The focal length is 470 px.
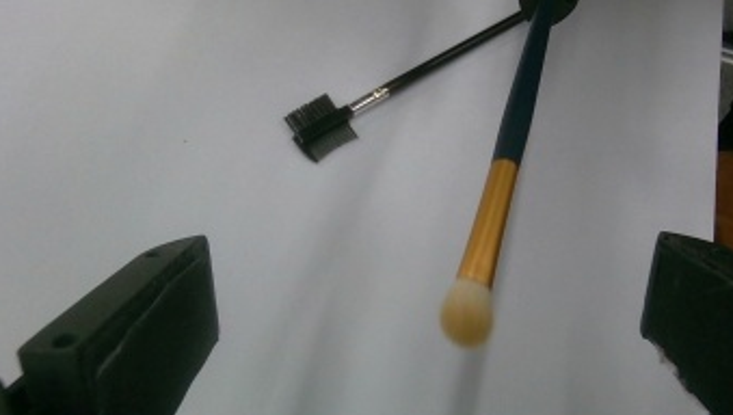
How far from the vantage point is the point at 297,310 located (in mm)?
179

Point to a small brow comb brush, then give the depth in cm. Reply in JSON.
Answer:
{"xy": [342, 115], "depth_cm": 21.2}

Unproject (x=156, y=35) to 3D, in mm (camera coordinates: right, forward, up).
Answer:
(-99, 228, 82)

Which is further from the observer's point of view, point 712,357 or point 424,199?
point 424,199

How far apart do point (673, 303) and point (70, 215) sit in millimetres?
203

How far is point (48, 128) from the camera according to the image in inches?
8.00

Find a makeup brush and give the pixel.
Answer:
[496, 195]

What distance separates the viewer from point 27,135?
0.660 feet

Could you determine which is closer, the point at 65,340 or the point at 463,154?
the point at 65,340

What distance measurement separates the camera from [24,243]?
0.182 meters

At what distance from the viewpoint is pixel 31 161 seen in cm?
19.6

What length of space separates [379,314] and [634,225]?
121 millimetres

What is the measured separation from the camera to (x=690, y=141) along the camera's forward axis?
225 millimetres

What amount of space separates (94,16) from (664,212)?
11.12 inches

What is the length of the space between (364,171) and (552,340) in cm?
10.4

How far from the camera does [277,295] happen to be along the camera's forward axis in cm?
18.1

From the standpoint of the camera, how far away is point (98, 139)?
203 millimetres

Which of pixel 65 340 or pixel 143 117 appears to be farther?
pixel 143 117

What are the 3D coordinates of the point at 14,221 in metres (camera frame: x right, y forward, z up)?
(-0.137, 0.185, -0.006)
